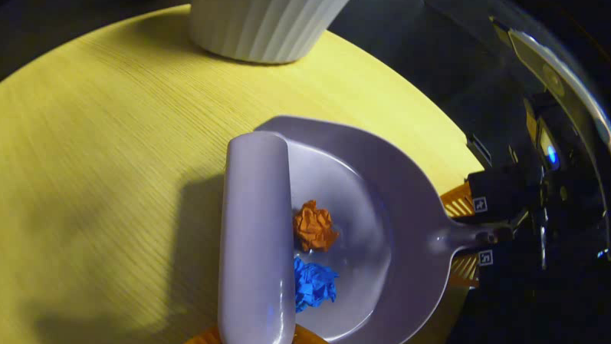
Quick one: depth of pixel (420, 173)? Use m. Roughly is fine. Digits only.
0.20

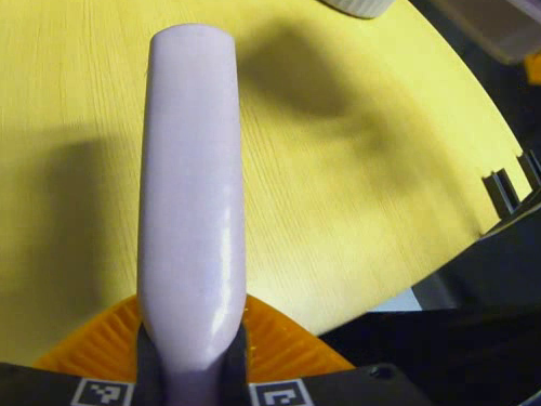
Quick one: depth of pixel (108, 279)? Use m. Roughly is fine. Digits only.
0.22

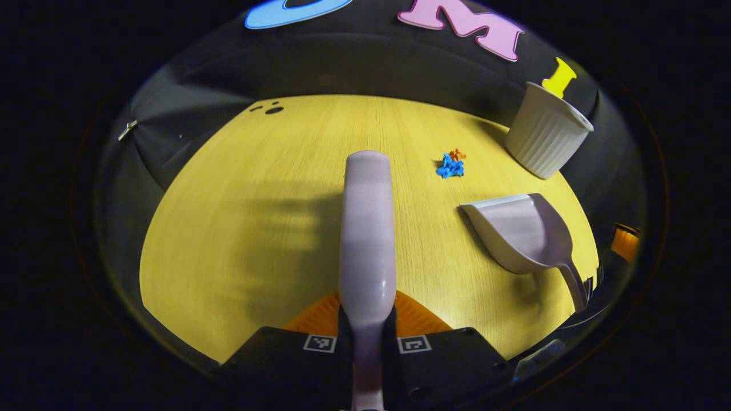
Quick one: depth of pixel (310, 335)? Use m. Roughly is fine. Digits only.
0.07

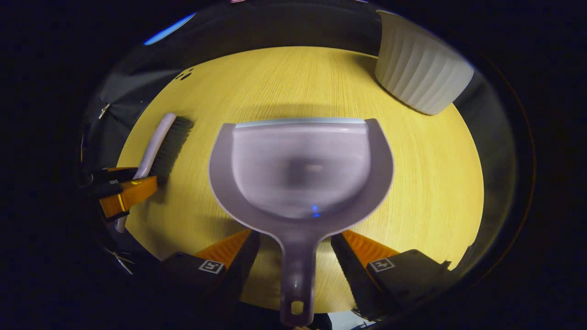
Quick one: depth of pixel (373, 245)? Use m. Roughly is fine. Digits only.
0.09

